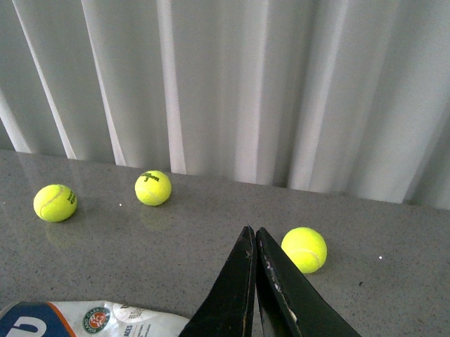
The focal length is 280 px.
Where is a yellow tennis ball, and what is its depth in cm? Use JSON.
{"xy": [304, 245], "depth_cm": 40.3}
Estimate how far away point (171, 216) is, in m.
0.538
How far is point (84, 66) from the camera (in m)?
0.568
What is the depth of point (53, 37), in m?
0.533
